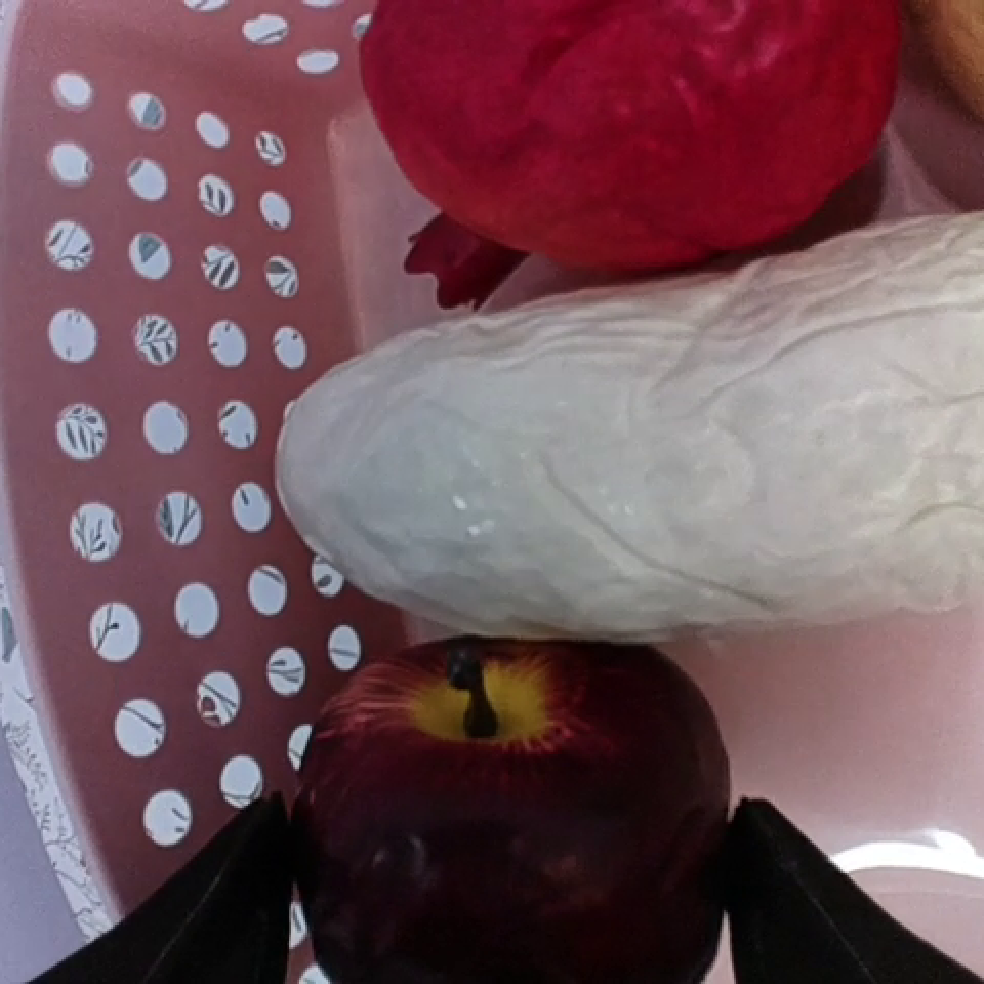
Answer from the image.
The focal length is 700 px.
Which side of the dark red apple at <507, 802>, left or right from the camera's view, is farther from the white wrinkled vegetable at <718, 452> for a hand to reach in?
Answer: left
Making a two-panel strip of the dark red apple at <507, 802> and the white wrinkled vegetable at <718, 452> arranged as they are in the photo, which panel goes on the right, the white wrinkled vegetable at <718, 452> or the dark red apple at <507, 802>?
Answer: the white wrinkled vegetable
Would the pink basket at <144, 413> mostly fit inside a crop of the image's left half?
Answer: yes
